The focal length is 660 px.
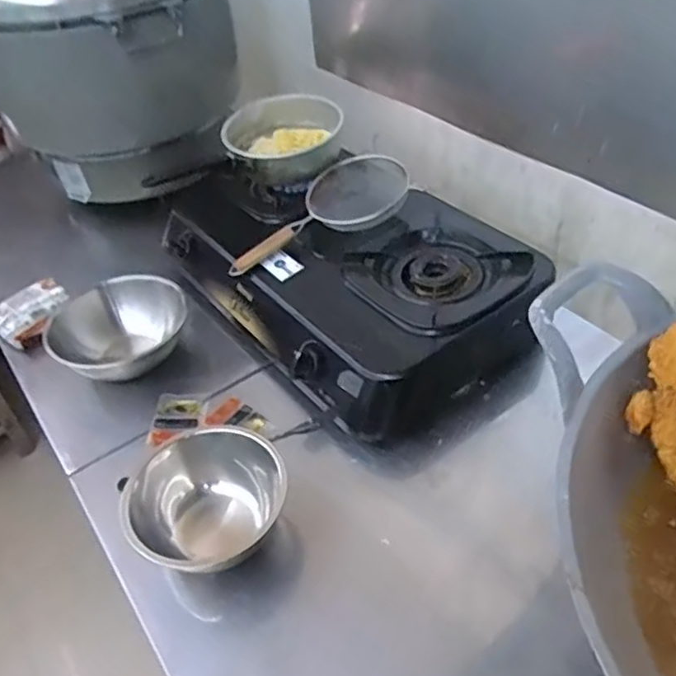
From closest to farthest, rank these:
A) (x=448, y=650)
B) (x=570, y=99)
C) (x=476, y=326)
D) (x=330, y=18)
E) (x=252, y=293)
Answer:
1. (x=448, y=650)
2. (x=476, y=326)
3. (x=252, y=293)
4. (x=570, y=99)
5. (x=330, y=18)

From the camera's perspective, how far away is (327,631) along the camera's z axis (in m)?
0.698

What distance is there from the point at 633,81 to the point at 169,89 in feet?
2.526

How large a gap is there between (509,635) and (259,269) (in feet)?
1.878

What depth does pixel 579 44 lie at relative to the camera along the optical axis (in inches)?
42.65

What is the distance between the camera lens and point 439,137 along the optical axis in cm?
140.1

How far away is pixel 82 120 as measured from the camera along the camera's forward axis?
1123 millimetres

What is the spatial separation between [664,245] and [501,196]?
35.1cm

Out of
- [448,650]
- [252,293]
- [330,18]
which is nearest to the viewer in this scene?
[448,650]

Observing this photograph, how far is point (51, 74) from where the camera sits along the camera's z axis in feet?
3.414

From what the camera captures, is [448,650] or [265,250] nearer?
[448,650]

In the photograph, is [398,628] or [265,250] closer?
[398,628]

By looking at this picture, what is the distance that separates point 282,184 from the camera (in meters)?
1.067

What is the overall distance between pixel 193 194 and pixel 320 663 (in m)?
0.971

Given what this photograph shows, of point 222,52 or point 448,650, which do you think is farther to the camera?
point 222,52

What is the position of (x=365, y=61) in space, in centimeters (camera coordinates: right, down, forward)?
(7.0, -69.7, 165.0)

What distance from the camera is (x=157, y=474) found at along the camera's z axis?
28.75 inches

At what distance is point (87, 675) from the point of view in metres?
1.607

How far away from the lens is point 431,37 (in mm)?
1294

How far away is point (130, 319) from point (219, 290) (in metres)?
0.146

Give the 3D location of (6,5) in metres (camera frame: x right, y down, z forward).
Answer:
(-0.574, -0.576, 1.137)

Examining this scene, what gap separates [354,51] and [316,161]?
28.68 inches

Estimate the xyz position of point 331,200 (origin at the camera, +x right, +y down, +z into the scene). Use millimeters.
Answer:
(-10, -220, 1056)
